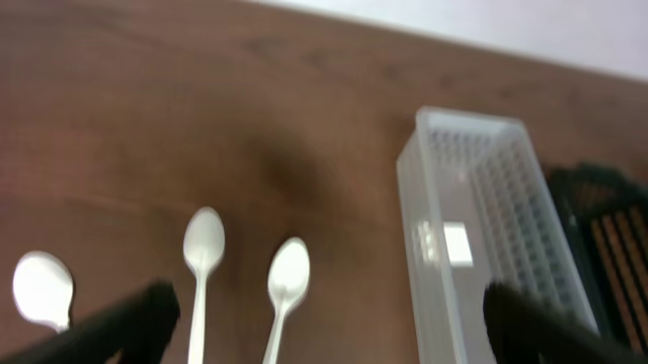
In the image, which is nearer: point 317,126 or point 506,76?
point 317,126

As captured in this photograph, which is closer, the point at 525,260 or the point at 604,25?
the point at 525,260

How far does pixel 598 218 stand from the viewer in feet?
1.296

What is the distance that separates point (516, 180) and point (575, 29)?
36.8 centimetres

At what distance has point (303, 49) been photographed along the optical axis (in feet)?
1.546

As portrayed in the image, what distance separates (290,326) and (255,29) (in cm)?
39.4

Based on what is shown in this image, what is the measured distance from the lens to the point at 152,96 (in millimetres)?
382

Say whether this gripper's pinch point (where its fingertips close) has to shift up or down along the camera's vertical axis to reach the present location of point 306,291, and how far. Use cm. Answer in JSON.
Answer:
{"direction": "down", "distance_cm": 7.3}

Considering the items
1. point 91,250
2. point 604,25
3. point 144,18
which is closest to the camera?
point 91,250

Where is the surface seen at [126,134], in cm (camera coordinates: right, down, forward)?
(-21.7, -5.2, 35.3)

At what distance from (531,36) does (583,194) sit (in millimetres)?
304

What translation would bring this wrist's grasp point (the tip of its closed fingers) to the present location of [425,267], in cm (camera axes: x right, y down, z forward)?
(9.5, 4.6, 21.6)

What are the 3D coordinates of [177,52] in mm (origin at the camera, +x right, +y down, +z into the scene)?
(-191, -168, 419)

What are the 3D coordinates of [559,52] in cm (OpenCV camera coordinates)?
(41.5, -23.4, 57.9)

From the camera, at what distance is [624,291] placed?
1.210ft

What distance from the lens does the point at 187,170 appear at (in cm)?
35.0

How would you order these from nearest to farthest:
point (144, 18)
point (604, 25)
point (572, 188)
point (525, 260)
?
point (525, 260)
point (572, 188)
point (144, 18)
point (604, 25)

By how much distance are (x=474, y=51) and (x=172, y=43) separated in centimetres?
47.7

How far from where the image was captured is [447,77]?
1.686ft

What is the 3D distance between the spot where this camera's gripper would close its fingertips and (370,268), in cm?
26.1

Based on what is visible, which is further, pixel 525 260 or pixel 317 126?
pixel 317 126

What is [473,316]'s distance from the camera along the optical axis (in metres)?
0.345

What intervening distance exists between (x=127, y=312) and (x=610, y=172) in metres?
0.470

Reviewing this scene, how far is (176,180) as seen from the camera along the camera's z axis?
1.125 ft

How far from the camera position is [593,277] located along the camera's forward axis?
380mm

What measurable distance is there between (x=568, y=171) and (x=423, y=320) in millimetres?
232

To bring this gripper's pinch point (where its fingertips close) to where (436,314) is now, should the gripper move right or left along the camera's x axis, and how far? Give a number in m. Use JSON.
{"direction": "right", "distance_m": 0.098}
